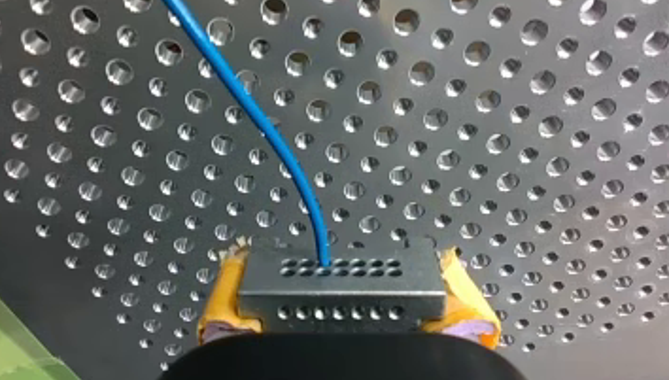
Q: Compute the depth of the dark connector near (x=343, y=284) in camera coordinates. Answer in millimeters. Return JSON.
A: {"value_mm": 114}
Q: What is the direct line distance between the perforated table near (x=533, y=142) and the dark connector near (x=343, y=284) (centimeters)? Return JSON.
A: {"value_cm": 14.1}
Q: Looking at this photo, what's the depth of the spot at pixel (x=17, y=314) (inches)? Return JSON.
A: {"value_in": 10.8}
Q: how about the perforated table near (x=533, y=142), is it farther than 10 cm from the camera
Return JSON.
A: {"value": true}
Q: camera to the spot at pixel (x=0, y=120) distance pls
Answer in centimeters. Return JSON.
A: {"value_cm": 21.2}
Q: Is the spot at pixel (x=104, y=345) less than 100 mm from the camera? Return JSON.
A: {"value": false}
